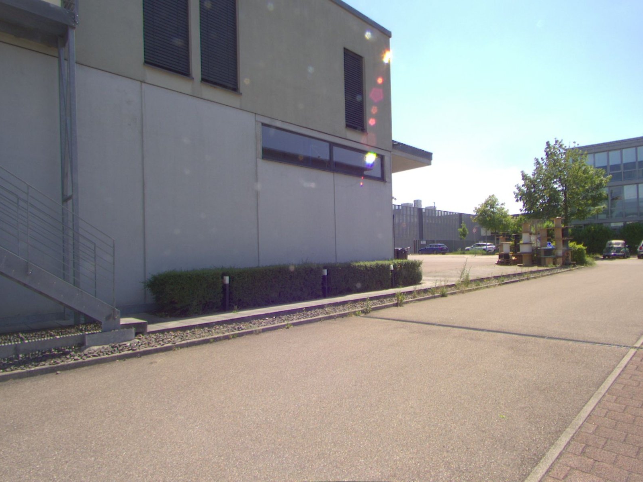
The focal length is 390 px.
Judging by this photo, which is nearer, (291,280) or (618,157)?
(291,280)

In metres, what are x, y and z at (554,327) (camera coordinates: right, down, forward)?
(4.13, 1.48, 6.73)

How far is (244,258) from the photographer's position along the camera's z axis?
1039 cm

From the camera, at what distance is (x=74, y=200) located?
745 cm

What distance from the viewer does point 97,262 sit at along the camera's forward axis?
738 cm

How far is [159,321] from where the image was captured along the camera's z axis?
7526 mm

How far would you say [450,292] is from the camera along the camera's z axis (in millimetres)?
12191

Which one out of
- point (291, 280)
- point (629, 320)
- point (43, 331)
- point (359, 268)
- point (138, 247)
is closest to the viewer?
point (43, 331)

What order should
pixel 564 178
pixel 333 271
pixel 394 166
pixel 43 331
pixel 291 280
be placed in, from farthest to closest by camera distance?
pixel 564 178 → pixel 394 166 → pixel 333 271 → pixel 291 280 → pixel 43 331

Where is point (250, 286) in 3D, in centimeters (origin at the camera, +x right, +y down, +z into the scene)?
(-160, 101, 904)

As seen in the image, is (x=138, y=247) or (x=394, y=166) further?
(x=394, y=166)

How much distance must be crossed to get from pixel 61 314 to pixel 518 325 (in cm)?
852

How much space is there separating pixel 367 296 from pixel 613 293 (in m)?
7.37

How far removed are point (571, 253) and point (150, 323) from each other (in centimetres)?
2464

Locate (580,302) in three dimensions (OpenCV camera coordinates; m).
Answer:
(6.66, 1.52, 9.74)

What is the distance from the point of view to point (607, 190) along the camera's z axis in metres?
39.4

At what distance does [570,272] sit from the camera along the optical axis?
20.1 metres

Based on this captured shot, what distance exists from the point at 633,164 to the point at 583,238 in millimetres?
14038

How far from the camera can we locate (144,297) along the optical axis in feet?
28.5

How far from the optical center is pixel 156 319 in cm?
775

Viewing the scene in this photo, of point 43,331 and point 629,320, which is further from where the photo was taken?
point 629,320

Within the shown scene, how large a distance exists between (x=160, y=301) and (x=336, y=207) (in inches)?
245

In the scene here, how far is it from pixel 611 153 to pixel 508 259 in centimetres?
2479
